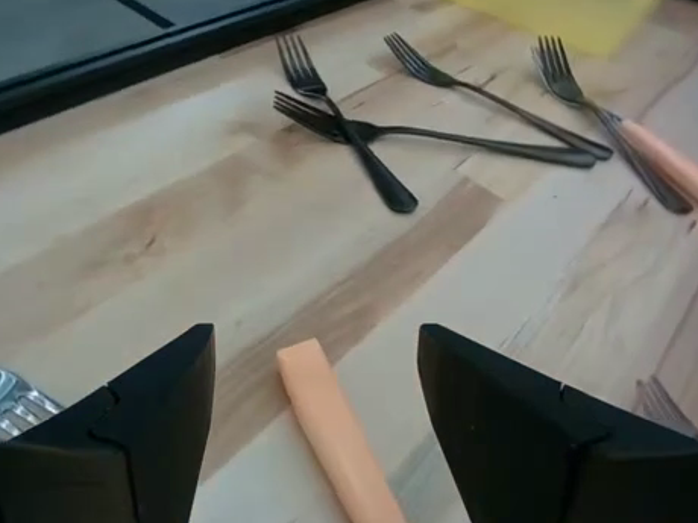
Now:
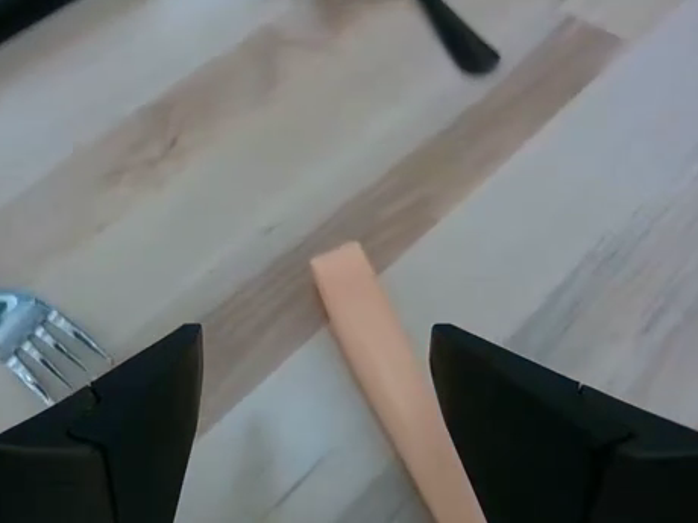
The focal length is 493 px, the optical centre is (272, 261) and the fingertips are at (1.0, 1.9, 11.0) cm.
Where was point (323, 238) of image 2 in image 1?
[284, 334]
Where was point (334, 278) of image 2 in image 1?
[297, 365]
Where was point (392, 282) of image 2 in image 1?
[342, 374]
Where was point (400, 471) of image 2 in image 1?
out of view
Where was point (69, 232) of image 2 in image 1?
[47, 316]
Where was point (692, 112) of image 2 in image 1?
[552, 256]
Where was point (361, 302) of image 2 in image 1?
[320, 386]
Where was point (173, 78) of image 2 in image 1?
[153, 187]
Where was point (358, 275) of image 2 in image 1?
[317, 363]
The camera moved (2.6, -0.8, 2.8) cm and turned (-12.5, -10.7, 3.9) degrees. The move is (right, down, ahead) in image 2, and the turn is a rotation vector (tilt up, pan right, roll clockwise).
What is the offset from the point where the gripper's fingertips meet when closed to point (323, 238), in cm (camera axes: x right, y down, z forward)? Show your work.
Same point in image 1: (284, 334)
Lens distortion: small
Corrected for the turn = (284, 334) rotated by (12.5, 10.7, -3.9) degrees = (379, 222)
Parallax in x = 379 - 323 = 56 px
Pixels from centre = 379 - 272 = 107 px
Depth = (focal length * move right - pixels from centre * move ahead) / parallax = (493 * 2.6 - 107 * 2.8) / 56 = (1281.8 - 299.6) / 56 = 982.2 / 56 = 17.5 cm
Right of the camera = (x - centre x) * depth / focal length = (323 - 272) * 17.5 / 493 = 1.8 cm
Down from the camera = (y - centre y) * depth / focal length = (238 - 261) * 17.5 / 493 = -0.8 cm
Offset = (right, down, depth) - fingertips = (1.8, -0.8, 17.5) - (1.0, 1.9, 11.0) = (0.8, -2.7, 6.5) cm
Between the fingers? no
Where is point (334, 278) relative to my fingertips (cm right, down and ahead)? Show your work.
Same point in image 1: (297, 365)
Lens distortion: small
Corrected for the turn = (297, 365) rotated by (12.5, 10.7, -3.9) degrees = (393, 252)
Parallax in x = 393 - 334 = 59 px
Pixels from centre = 393 - 272 = 121 px
Depth = (focal length * move right - pixels from centre * move ahead) / parallax = (493 * 2.6 - 121 * 2.8) / 59 = (1281.8 - 338.8) / 59 = 943 / 59 = 16.0 cm
Right of the camera = (x - centre x) * depth / focal length = (334 - 272) * 16.0 / 493 = 2.0 cm
Down from the camera = (y - centre y) * depth / focal length = (278 - 261) * 16.0 / 493 = 0.6 cm
Offset = (right, down, depth) - fingertips = (2.0, 0.6, 16.0) - (1.0, 1.9, 11.0) = (1.0, -1.3, 5.0) cm
Between the fingers? no
